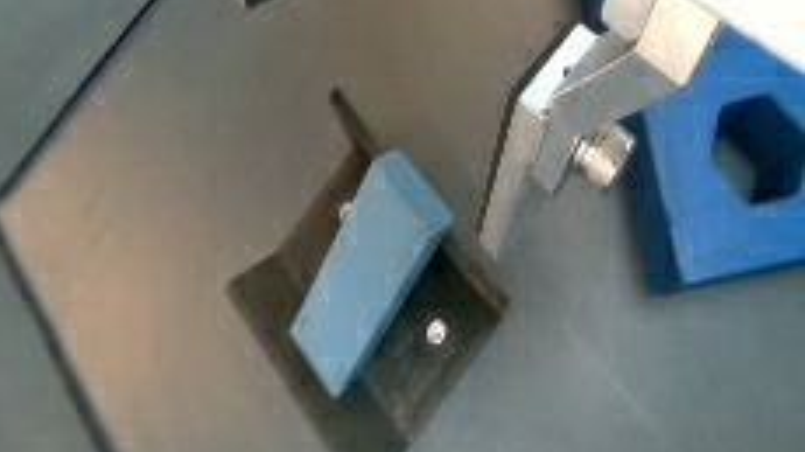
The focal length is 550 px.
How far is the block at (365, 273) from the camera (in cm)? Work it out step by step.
Physical size ≈ 4.3 cm
Edges: (330, 252), (405, 298)
Apparent size = √((405 − 330)² + (298 − 252)²) = 88 px
Distance from the camera = focal length × physical size / apparent size = 550 × 4.3 / 88 = 26.9 cm
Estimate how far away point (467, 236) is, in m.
0.333
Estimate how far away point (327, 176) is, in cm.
35.8
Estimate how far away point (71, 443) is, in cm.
34.5
